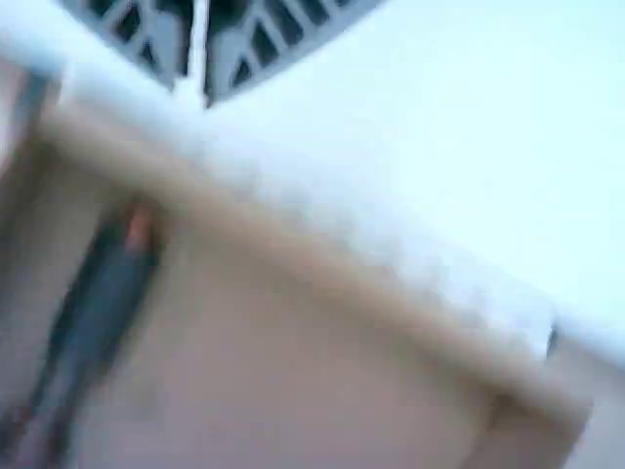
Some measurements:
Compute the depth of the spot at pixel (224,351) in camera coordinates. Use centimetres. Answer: 27.0 cm.
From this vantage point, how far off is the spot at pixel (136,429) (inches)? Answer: 10.2 in.
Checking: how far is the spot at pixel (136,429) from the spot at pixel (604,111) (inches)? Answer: 14.1 in.
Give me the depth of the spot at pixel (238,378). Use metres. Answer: 0.266 m.
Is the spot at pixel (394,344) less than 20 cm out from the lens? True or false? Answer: False.
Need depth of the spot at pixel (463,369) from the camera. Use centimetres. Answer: 26.7 cm.
